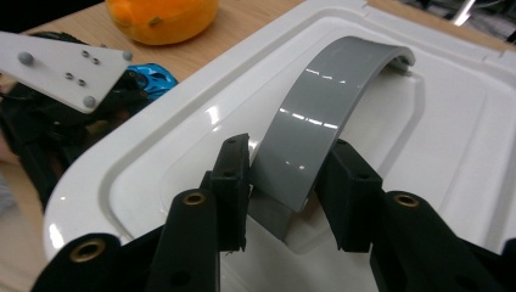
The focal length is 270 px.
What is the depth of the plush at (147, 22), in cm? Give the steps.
Physical size ≈ 12.5 cm
Edge pixels: (113, 22), (211, 22)
Size in the image = 211 - 113 = 98 px
Distance = focal length · physical size / size in the image = 270 · 12.5 / 98 = 34.4 cm
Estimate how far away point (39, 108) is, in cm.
18.3
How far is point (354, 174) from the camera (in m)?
0.070
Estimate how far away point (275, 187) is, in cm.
8.7
